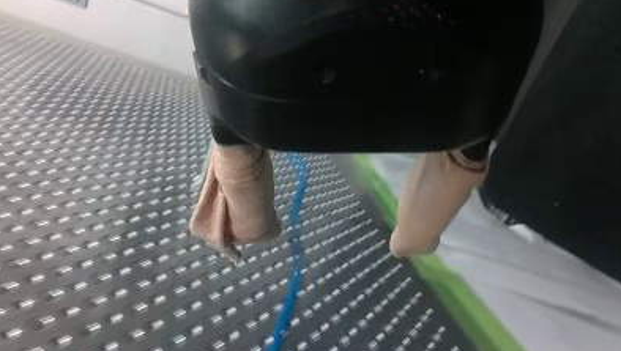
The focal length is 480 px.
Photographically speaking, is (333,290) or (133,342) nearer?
(133,342)

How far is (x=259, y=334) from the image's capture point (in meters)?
0.266

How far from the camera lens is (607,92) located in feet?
2.316

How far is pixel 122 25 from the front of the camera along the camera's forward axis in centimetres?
108.0

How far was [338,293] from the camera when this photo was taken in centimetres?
33.7

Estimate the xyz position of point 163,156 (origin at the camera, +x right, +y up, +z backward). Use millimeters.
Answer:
(-134, 17, -437)

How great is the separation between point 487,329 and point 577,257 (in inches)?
17.45

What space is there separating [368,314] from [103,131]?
28.7 cm

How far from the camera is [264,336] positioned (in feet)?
0.870

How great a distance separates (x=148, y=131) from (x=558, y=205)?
62.4 cm

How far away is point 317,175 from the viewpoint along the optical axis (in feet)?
1.821

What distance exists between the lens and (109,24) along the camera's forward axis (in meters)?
1.075

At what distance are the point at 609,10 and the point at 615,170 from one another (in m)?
0.235

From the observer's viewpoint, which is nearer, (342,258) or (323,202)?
(342,258)

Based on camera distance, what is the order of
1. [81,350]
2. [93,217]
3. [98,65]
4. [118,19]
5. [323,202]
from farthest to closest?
[118,19]
[98,65]
[323,202]
[93,217]
[81,350]

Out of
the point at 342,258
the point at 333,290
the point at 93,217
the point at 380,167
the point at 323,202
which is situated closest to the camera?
the point at 93,217

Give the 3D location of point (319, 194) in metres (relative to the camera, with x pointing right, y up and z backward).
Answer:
(0.009, -0.020, -0.503)

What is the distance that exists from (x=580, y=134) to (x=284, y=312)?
2.070 feet

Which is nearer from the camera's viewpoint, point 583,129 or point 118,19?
point 583,129

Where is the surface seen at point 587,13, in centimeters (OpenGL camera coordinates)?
(41.8, 24.5, -73.5)

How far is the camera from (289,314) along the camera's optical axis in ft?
0.963

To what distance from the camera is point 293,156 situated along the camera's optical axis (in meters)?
0.585

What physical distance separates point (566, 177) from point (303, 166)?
0.445 m
